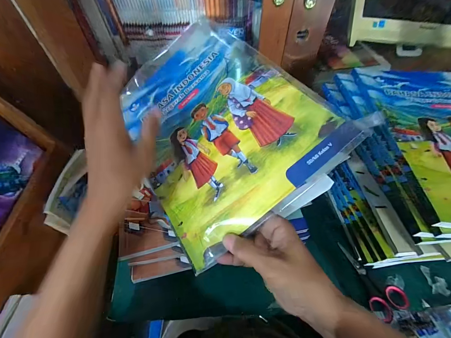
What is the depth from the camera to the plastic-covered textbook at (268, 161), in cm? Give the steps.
Edge pixels: (180, 245), (380, 113)
Actual size across the view ≈ 30.7 cm
Size in the image = √((380 − 180)² + (245 − 113)²) = 240 px
Focal length ≈ 210 px
Distance = focal length × actual size ÷ size in the image = 210 × 30.7 ÷ 240 = 26.9 cm
